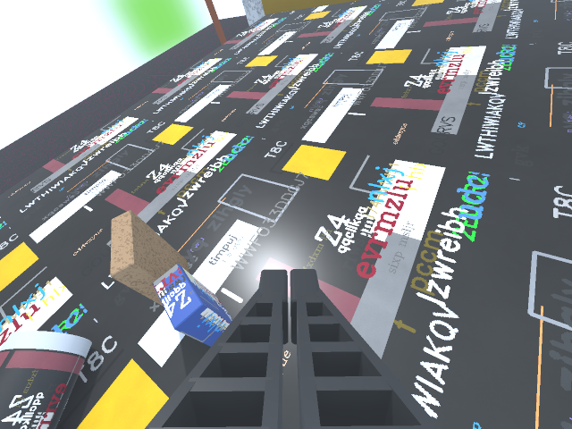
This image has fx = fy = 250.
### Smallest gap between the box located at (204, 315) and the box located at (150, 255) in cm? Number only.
0.5

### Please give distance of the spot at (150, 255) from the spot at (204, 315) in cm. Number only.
8.6

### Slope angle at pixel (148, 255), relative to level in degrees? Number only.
90

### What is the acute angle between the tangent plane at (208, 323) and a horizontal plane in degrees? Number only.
90

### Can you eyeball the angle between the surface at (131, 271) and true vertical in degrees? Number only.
1

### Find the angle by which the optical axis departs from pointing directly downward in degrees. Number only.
42

